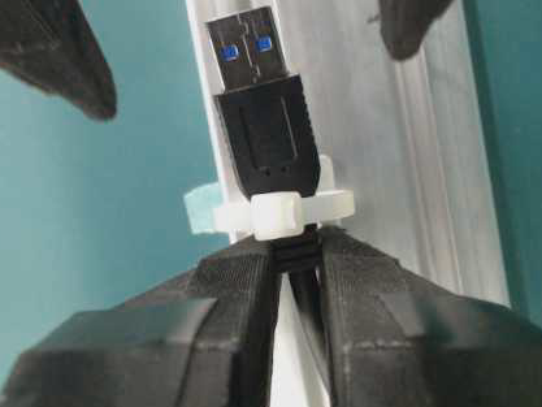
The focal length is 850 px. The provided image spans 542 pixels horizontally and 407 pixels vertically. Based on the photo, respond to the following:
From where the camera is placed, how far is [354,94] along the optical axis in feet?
0.648

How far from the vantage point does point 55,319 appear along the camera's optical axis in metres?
0.216

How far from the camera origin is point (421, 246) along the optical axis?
198 millimetres

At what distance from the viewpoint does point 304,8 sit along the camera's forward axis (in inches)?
7.78

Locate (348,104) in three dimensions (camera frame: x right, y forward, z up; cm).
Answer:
(1.8, 19.8, 2.3)

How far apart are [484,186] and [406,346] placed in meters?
0.119

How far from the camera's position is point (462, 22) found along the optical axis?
7.65 inches

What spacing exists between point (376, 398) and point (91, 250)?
0.150 meters

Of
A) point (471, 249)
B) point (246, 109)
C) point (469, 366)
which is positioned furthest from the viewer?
point (471, 249)

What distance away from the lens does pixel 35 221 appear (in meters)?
0.215

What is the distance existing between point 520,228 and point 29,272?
0.410ft

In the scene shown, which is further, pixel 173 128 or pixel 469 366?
pixel 173 128

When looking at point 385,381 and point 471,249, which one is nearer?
point 385,381

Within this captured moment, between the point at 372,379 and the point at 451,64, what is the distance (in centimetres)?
13.0

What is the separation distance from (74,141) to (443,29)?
9.4 cm

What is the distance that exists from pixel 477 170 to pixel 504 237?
0.091 feet

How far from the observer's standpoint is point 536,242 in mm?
213

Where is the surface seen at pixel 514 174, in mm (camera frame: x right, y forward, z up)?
(62, 212, 7)

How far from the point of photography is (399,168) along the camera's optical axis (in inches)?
7.76

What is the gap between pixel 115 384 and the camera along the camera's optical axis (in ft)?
0.244

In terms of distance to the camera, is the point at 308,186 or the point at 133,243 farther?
the point at 133,243

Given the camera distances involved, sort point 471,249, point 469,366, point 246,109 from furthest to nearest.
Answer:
1. point 471,249
2. point 246,109
3. point 469,366

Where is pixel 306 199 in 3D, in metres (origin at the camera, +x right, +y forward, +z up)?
(0.007, 0.159, 0.001)
